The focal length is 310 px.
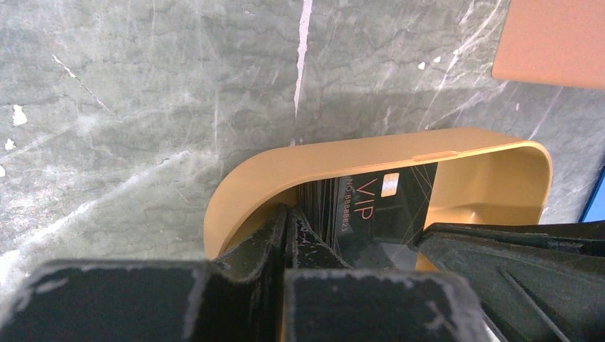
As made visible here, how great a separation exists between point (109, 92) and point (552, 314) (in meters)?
0.20

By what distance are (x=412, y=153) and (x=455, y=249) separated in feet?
0.18

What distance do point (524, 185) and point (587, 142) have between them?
0.14 meters

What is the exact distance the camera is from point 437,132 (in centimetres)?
16.4

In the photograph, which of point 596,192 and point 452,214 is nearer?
point 452,214

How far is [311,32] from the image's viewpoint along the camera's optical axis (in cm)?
13.2

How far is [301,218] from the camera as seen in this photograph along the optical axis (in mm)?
120

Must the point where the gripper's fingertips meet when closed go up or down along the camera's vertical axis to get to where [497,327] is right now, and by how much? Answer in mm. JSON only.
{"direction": "down", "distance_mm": 56}

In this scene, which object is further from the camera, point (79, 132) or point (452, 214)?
point (452, 214)

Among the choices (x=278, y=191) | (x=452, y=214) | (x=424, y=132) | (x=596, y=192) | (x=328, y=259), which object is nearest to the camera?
(x=328, y=259)

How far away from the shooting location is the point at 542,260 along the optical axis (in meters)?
0.12

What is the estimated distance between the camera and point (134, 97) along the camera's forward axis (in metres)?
0.11

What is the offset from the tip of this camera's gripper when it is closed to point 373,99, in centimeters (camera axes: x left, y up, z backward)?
(-4.3, 5.5, -0.8)

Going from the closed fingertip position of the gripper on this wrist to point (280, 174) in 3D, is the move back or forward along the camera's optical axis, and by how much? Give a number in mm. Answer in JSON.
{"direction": "back", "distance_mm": 39}

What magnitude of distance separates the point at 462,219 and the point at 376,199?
4.47 inches

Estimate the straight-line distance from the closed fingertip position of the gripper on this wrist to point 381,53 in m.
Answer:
0.09

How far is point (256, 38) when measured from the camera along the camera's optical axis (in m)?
0.12

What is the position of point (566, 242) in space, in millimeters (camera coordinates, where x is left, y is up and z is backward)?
(-117, -31, -135)

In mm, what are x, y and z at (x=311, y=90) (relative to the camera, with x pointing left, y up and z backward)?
(-4, 38, -142)

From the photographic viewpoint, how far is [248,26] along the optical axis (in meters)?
0.12

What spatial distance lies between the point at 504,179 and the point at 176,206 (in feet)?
0.63

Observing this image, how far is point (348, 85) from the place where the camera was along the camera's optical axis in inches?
5.85

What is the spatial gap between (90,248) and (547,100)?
289 millimetres

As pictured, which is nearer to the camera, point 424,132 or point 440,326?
point 440,326

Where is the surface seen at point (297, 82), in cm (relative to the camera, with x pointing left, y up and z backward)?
(0.2, 4.1, -13.8)

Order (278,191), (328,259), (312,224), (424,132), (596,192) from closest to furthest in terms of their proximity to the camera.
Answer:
(328,259) < (278,191) < (312,224) < (424,132) < (596,192)

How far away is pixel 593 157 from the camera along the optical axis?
271 mm
